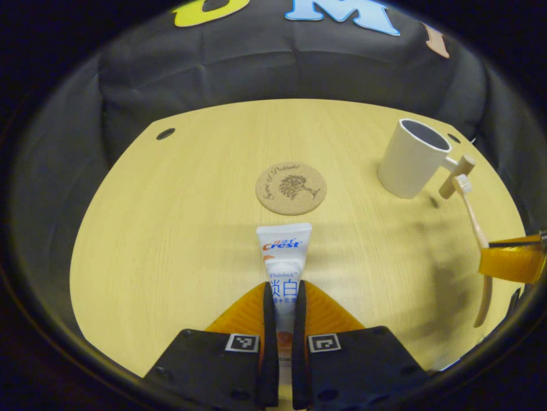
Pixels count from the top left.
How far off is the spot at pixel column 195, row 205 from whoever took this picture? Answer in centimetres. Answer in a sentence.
The spot at pixel column 195, row 205 has a depth from the camera of 24.3cm.
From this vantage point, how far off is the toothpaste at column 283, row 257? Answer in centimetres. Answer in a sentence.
From the viewpoint of this photo, the toothpaste at column 283, row 257 is 14.8cm away.
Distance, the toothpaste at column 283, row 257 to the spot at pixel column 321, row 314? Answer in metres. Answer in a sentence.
A straight line from the toothpaste at column 283, row 257 to the spot at pixel column 321, row 314 would be 0.066m long.
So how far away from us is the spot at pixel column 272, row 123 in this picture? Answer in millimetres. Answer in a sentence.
The estimated depth of the spot at pixel column 272, row 123 from the camera is 366mm.
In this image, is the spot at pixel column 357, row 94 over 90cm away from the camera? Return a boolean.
false
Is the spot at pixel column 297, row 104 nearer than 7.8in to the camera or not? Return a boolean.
false
